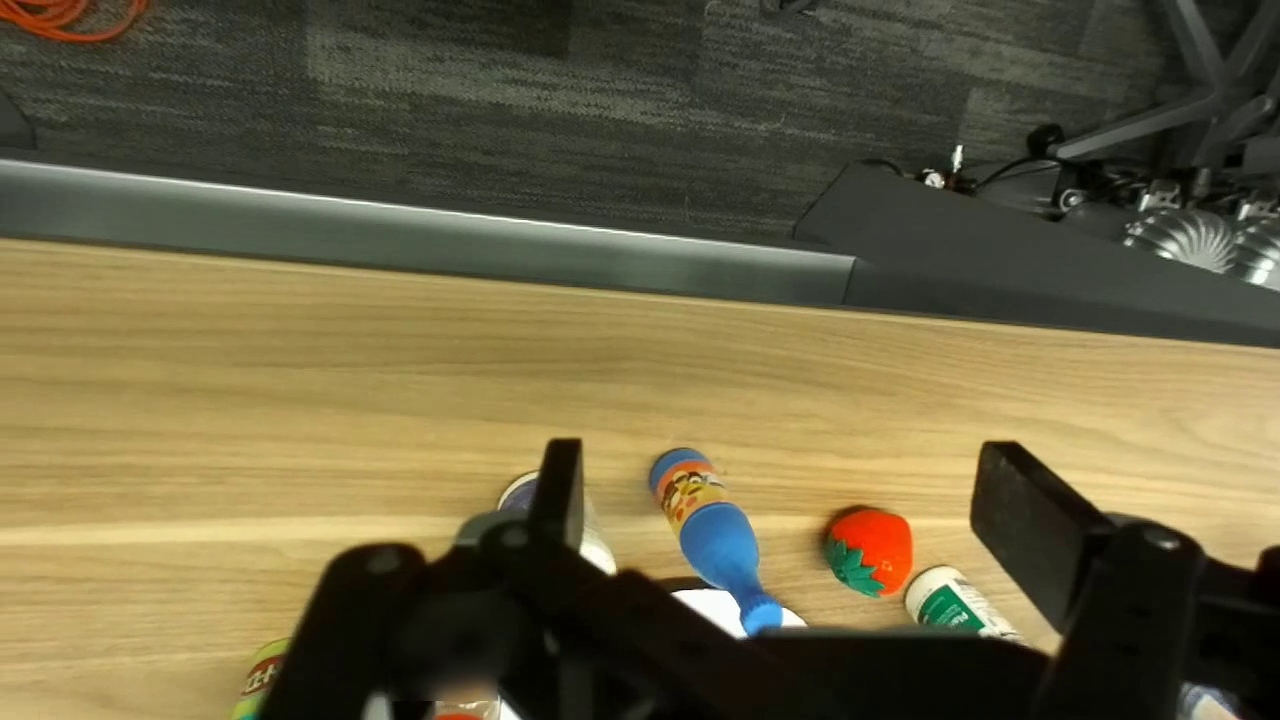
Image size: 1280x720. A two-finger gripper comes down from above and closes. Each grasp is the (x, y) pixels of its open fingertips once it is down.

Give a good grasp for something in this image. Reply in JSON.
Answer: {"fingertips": [[815, 579], [911, 500]]}

